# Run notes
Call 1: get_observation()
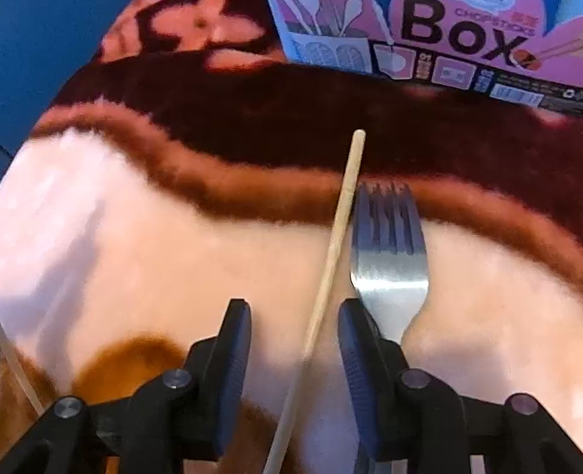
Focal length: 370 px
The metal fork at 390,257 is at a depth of 12.2 centimetres.
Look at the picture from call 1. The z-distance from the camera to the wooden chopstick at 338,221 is 13.5 centimetres.
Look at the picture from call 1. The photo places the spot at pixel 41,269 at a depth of 16.8 centimetres.
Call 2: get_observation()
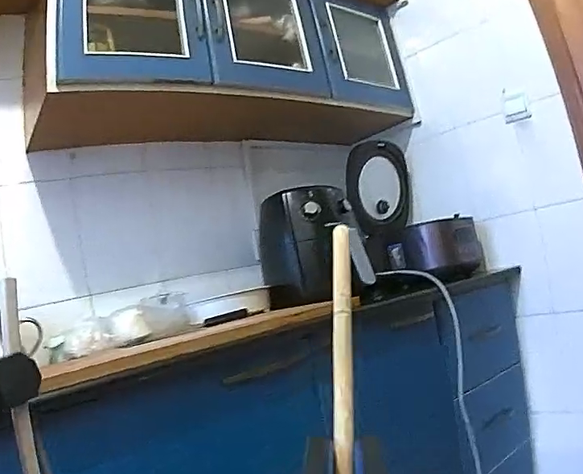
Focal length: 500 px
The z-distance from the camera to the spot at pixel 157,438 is 63.7 centimetres.
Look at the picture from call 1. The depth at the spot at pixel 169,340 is 13.7 centimetres.
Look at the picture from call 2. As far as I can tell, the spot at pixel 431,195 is 153.7 centimetres from the camera.
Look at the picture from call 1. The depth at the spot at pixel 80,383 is 13.7 centimetres.
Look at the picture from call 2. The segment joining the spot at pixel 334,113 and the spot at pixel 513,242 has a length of 63.3 centimetres.
